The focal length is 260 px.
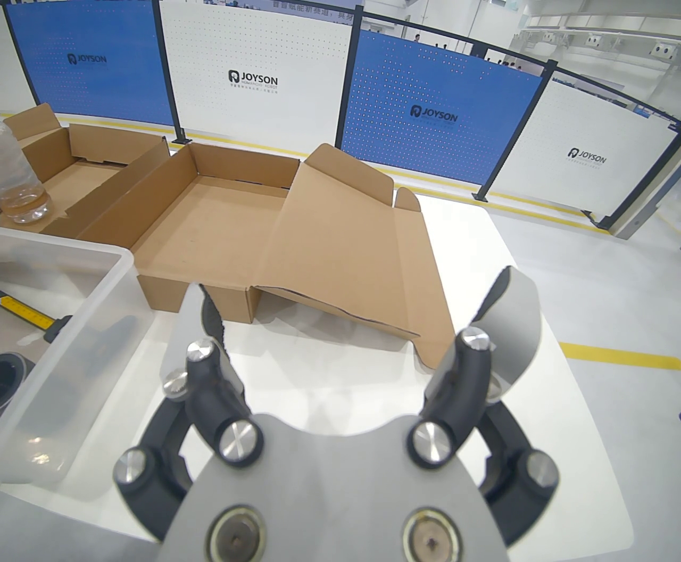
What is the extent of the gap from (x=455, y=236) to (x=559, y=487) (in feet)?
1.294

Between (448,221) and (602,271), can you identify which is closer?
(448,221)

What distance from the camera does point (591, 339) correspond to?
4.392 feet

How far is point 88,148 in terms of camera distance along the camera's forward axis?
46.7 cm

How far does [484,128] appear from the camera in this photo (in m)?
2.048

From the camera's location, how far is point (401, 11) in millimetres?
1978

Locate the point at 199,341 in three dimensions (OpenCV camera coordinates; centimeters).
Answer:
(-4.7, 2.4, 8.4)

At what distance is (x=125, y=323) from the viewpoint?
240 mm

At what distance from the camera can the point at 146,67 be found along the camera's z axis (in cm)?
192.8

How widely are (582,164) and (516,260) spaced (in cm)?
128.4

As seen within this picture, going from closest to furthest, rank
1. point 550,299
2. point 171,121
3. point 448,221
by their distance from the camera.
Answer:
1. point 448,221
2. point 550,299
3. point 171,121

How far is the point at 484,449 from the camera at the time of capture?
25.1 centimetres

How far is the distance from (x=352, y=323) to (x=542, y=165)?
2738 millimetres

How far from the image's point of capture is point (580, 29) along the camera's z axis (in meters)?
2.015

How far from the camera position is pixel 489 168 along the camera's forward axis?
7.452 feet

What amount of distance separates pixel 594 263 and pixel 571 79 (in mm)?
1482

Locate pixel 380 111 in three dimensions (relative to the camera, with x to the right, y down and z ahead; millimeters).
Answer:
(335, -1312, 2067)

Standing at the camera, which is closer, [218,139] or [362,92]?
[362,92]

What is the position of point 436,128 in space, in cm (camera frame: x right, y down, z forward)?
(81.5, -119.5, 210.5)

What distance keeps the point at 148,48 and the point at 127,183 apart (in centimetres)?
245.9

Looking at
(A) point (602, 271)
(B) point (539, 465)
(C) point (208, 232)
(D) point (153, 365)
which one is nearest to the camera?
(B) point (539, 465)

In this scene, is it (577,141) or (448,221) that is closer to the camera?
(448,221)

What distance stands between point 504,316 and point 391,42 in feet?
7.758
